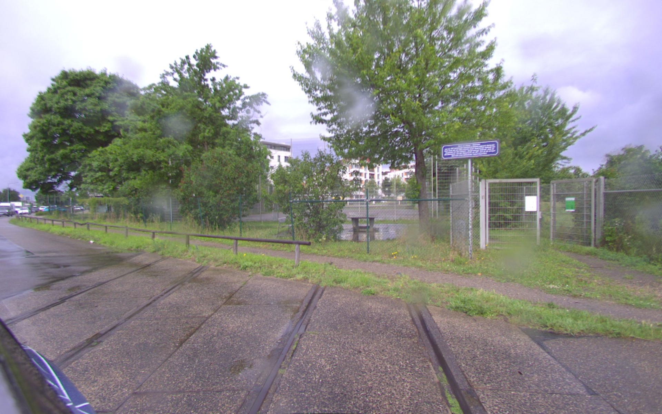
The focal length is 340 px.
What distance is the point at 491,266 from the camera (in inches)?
317

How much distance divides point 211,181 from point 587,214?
15142 mm

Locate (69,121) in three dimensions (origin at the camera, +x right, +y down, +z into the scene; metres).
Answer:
(-22.17, -7.10, 29.69)

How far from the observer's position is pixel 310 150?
83.4 ft

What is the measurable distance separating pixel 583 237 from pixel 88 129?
36.3 meters

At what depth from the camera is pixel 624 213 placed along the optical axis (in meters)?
9.89

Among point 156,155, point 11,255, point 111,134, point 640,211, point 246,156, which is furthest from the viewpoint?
point 111,134

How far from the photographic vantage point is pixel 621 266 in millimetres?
7966

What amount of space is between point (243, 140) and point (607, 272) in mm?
18346

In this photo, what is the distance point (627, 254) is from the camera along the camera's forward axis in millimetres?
8572

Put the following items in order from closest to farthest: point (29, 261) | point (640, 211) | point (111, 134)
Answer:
point (640, 211) < point (29, 261) < point (111, 134)

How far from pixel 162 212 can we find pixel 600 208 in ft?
93.7

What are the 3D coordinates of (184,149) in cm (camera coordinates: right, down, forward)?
(-885, -345, 2150)

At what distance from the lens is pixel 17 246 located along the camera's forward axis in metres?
13.6

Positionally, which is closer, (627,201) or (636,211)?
(636,211)

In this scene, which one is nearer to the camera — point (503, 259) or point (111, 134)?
point (503, 259)

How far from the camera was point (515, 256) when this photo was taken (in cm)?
960

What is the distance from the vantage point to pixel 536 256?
938cm

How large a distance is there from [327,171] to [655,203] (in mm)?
10132

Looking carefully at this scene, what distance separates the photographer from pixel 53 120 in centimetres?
2955

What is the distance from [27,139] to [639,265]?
46.2 metres

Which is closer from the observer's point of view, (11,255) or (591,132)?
(11,255)

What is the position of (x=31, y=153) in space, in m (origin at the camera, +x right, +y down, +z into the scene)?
(-26.78, -4.63, 31.24)
